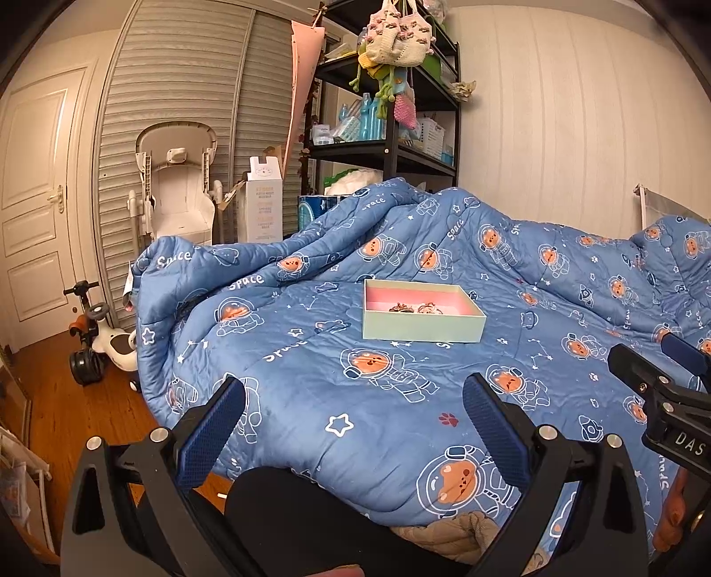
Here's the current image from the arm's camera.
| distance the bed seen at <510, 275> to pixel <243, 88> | 1.859 meters. |
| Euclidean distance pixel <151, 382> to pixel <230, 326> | 0.177 meters. |
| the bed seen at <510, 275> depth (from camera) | 0.657 meters. |
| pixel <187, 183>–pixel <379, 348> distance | 1.460 meters. |
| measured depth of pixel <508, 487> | 0.167 meters. |
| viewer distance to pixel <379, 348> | 0.395 meters. |
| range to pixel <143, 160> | 0.912 meters. |
